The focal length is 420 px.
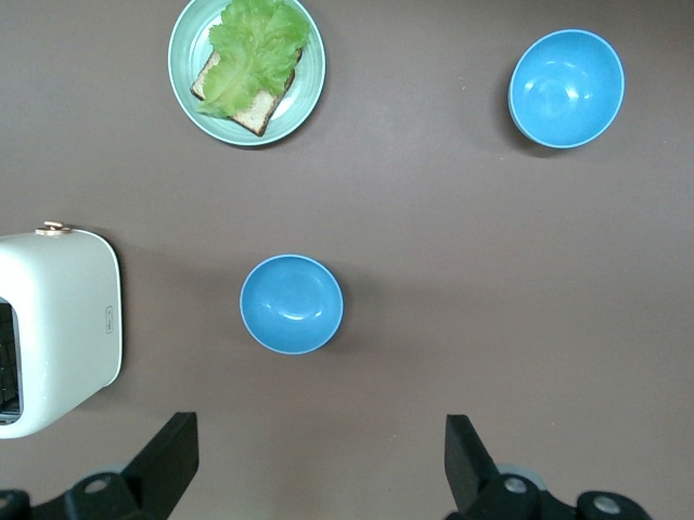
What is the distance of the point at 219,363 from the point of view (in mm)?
620

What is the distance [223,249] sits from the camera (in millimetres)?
589

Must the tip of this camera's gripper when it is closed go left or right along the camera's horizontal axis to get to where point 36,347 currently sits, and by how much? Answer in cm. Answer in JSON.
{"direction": "left", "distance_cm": 33.4}

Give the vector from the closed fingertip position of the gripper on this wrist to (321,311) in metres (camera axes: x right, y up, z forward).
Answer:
(-0.030, -0.003, 0.422)

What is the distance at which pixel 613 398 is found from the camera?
1.995ft

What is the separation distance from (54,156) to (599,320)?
2.595 feet

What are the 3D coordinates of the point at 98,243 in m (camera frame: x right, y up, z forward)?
(-0.344, 0.029, 0.570)

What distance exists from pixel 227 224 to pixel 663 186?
1.930 ft

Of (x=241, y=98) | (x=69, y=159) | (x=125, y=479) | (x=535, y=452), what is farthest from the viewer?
(x=535, y=452)

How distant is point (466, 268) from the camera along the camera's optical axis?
581mm

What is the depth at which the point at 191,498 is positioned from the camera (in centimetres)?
66.4

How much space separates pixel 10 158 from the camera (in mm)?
575

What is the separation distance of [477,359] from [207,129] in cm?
48.6

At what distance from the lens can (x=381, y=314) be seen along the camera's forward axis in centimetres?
59.8

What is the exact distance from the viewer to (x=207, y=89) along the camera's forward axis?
0.52 meters

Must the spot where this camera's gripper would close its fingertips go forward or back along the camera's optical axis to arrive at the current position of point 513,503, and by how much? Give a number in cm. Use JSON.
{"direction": "back", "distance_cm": 6.7}

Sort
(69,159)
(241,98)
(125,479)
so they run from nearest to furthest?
(125,479) → (241,98) → (69,159)

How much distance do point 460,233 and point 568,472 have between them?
1.334 ft

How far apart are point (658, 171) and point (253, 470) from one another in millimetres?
720

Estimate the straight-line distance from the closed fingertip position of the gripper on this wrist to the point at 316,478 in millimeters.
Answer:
556

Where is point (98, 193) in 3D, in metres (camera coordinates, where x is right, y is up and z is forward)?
(-0.351, 0.099, 0.580)

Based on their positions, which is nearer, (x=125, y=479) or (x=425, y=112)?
(x=125, y=479)

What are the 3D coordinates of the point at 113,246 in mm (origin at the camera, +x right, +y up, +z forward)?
(-337, 26, 593)

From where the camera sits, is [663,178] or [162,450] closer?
[162,450]

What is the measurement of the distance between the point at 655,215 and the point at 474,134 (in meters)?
0.27

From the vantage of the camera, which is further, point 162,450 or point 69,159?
point 69,159

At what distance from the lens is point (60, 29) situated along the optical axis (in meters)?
0.54
